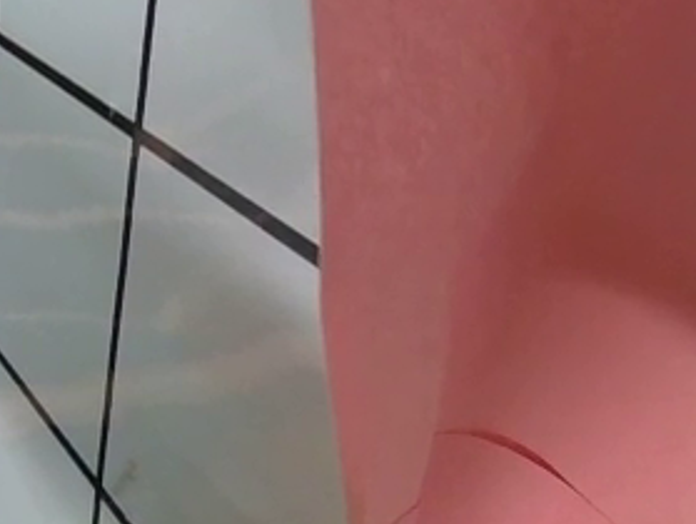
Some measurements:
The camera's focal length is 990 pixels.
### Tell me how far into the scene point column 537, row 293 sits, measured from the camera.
roughly 137 millimeters

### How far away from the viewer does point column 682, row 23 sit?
roughly 117 millimeters

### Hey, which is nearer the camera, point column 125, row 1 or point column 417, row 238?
point column 417, row 238

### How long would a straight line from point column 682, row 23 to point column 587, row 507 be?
roughly 64 millimeters

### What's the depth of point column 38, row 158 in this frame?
roughly 282 millimeters

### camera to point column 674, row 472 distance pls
roughly 124 millimeters

